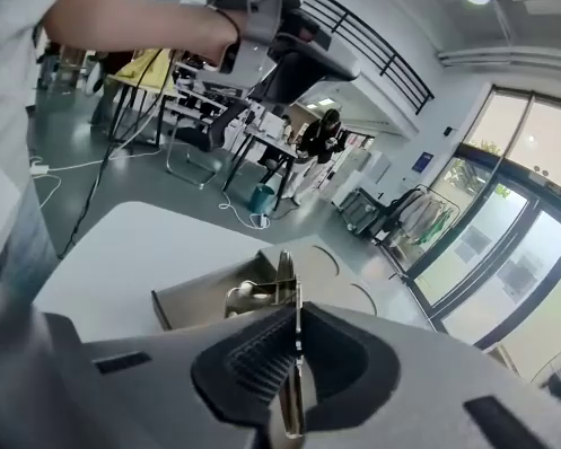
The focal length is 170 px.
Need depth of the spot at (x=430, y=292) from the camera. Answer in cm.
194.9 cm.

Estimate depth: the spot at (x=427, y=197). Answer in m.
2.070 m.

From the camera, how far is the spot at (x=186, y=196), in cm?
151.3 cm.

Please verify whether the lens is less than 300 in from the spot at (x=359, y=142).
Yes.

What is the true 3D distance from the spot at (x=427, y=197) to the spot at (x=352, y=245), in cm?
143.6 cm.

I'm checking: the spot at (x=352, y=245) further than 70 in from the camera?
Yes.

